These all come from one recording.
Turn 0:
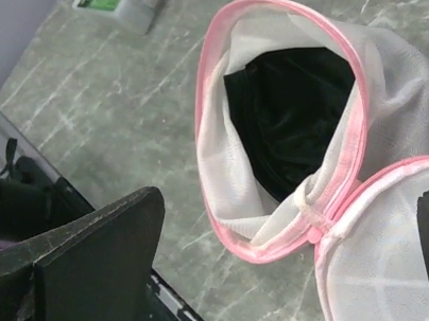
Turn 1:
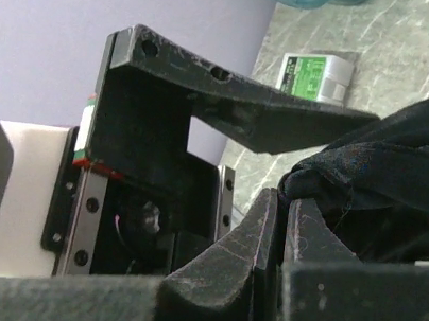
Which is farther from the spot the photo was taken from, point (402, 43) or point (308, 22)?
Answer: point (308, 22)
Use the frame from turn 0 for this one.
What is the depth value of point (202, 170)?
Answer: roughly 33.4 cm
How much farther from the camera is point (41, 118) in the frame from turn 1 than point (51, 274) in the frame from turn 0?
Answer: 61.0 cm
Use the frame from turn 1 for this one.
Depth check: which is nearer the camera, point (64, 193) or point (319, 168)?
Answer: point (319, 168)
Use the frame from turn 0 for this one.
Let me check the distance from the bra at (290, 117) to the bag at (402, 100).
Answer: roughly 10.9 cm
